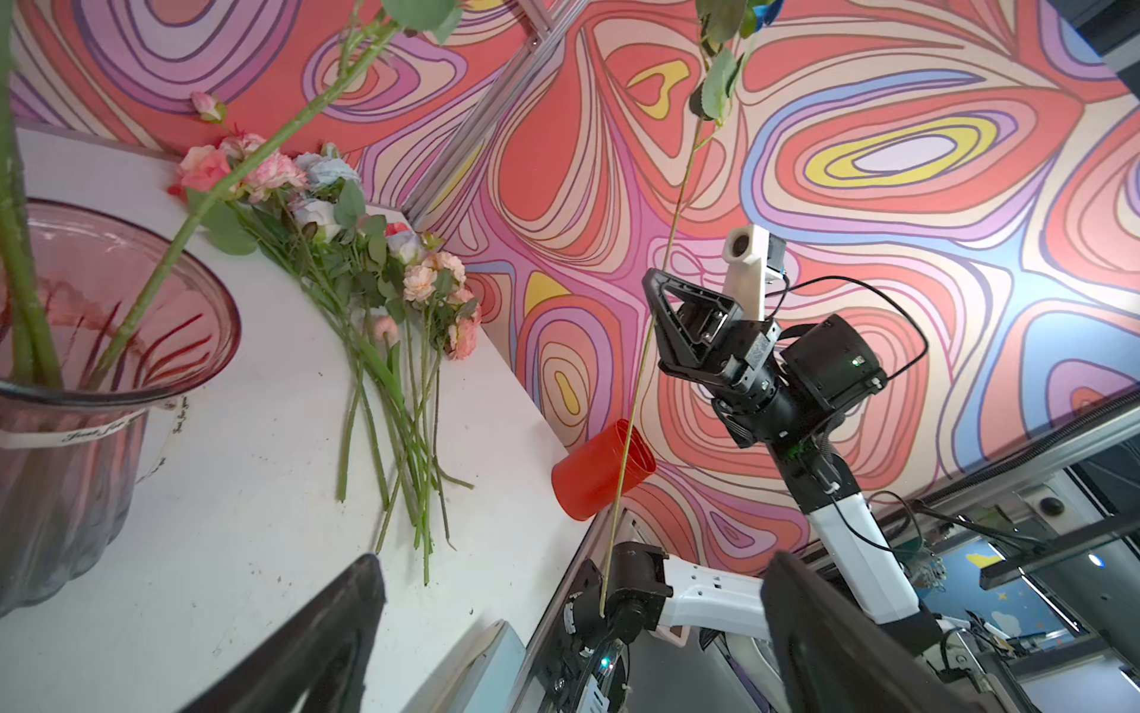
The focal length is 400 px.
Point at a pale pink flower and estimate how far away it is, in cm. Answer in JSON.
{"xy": [203, 167], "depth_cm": 46.5}
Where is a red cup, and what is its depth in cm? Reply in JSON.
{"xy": [583, 476], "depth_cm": 66.6}
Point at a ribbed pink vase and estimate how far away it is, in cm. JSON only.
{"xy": [180, 335], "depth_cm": 20.2}
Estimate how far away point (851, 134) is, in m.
0.621
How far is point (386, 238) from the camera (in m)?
0.665
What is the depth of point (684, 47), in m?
0.688
